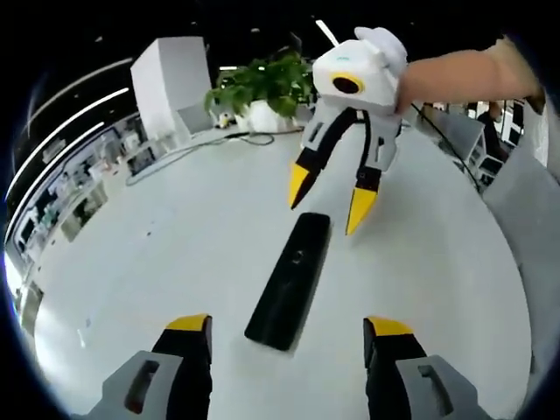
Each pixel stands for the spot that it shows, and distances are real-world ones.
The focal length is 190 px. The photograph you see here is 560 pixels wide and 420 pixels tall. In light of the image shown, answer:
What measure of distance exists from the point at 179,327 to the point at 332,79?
20.0cm

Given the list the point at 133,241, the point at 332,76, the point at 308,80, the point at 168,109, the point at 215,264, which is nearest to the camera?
the point at 332,76

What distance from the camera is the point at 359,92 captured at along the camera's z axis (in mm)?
114

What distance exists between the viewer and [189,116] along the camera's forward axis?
4.856ft

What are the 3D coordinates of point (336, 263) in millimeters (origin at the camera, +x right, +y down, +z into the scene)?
(45, 36, 174)

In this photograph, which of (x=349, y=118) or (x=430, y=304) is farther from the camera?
(x=349, y=118)

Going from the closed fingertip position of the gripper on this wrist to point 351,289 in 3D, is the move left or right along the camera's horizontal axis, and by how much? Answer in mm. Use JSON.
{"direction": "right", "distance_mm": 56}

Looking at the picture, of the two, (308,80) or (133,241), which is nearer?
(133,241)

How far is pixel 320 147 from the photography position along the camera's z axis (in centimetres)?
17.3

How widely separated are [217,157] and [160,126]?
9.091ft

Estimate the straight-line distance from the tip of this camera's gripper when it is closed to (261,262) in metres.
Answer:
0.069

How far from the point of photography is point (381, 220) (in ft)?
0.685

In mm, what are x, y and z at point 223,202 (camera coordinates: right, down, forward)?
(-107, -38, 281)

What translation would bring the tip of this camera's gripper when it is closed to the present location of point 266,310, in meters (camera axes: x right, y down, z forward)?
(-0.016, 0.016, 0.011)

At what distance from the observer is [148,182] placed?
18.08 inches

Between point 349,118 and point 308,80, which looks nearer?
point 349,118

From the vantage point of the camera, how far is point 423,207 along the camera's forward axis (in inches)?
8.50

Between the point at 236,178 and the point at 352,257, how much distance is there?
0.858 feet

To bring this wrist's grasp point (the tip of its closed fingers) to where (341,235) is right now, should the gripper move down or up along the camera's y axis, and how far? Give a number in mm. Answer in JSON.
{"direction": "up", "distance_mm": 40}

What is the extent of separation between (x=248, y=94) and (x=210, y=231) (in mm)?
420

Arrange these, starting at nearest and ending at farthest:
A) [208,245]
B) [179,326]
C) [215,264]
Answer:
[179,326] → [215,264] → [208,245]

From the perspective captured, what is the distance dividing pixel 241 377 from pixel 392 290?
0.482ft

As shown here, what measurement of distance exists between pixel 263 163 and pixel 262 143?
156 millimetres

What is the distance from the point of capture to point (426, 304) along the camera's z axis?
12.3 centimetres

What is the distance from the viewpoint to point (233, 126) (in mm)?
832

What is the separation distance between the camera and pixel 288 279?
0.155m

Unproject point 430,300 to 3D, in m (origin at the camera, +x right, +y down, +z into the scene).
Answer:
(0.129, 0.068, 0.124)
